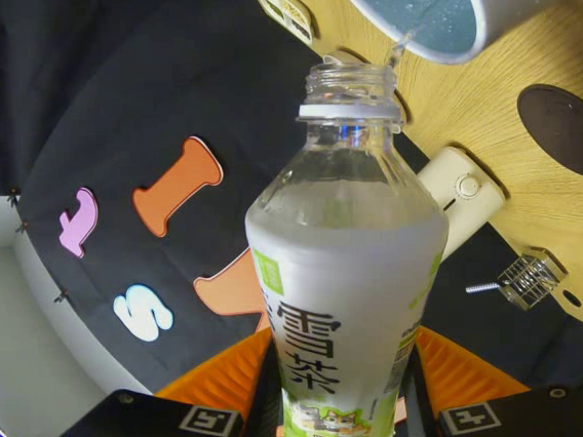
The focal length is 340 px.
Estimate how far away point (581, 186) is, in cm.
24.2
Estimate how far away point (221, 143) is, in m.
0.78
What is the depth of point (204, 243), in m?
0.78
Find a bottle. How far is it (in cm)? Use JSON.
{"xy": [345, 216], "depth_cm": 8.0}
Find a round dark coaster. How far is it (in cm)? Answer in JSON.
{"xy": [573, 134], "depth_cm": 20.0}
